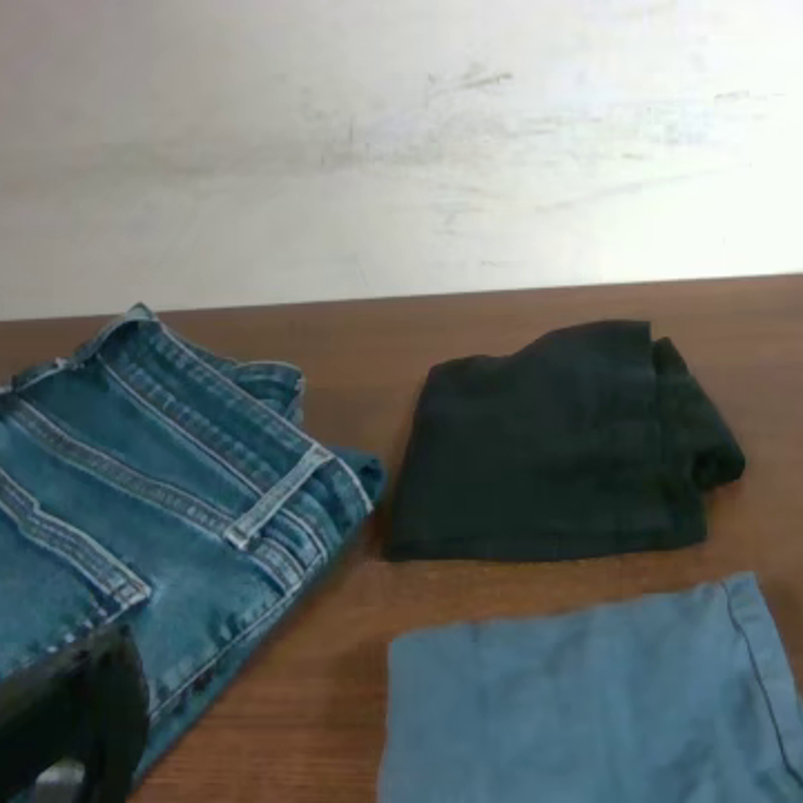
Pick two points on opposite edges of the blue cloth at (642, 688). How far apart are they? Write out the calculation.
Real span ~ 13.5 cm
Endpoints: (389, 688), (797, 688)
Span in pixels = 797 - 389 = 408 px
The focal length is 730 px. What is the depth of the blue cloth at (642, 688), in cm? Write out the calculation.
Distance = focal length * real span / span in pixels = 730 * 13.5 / 408 = 24.2 cm
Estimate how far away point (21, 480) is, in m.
0.354
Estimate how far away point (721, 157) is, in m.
0.565
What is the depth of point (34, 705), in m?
0.073
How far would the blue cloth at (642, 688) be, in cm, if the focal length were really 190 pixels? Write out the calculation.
Distance = focal length * real span / span in pixels = 190 * 13.5 / 408 = 6.3 cm
